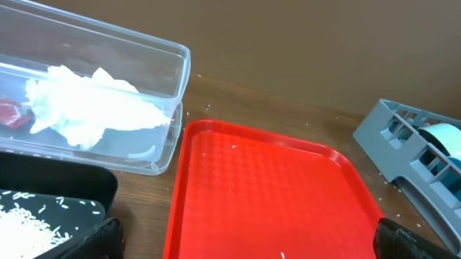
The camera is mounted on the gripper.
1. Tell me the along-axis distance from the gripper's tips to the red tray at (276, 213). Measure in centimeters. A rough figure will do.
18 cm
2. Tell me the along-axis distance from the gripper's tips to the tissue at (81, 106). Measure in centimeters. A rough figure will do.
19 cm
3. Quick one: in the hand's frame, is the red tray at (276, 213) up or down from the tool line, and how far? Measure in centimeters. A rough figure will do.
down: 16 cm
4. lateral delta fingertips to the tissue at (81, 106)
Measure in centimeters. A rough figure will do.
left: 18 cm
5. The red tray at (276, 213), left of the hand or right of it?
right
